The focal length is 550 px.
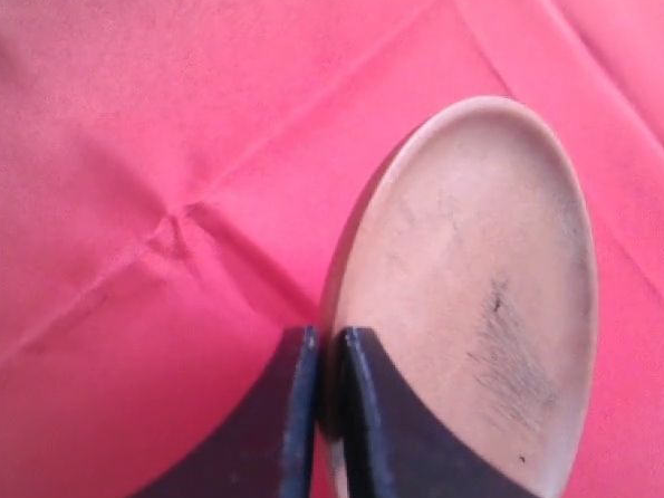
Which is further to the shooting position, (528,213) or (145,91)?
(145,91)

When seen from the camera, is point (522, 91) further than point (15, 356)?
Yes

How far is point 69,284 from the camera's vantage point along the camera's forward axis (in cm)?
20.7

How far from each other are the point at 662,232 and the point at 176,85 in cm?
25.2

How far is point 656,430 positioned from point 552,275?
0.143 meters

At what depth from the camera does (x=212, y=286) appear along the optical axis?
222mm

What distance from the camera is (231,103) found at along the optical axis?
229 millimetres

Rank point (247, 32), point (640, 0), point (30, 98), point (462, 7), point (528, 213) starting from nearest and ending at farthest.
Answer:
point (528, 213)
point (30, 98)
point (247, 32)
point (462, 7)
point (640, 0)

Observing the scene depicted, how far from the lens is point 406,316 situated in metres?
0.142

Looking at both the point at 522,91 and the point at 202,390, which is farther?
the point at 522,91

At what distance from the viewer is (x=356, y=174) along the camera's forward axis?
0.244 m

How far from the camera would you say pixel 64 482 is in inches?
7.97

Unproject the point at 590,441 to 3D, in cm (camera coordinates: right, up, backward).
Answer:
(12.1, -9.0, -26.6)

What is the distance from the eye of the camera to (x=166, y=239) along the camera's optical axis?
0.218m

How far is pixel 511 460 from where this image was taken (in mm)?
181

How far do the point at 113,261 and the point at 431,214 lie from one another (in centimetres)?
12.9

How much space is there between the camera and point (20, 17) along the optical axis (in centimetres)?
20.7

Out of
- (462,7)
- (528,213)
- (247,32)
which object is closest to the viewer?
(528,213)

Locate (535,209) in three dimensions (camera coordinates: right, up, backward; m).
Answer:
(0.067, 0.013, -0.183)

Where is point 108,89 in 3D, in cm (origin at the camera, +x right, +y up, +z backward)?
(-8.8, 6.3, -21.5)

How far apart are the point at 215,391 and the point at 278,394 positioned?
141 millimetres

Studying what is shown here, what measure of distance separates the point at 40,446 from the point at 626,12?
342 millimetres

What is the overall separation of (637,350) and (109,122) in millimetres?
267
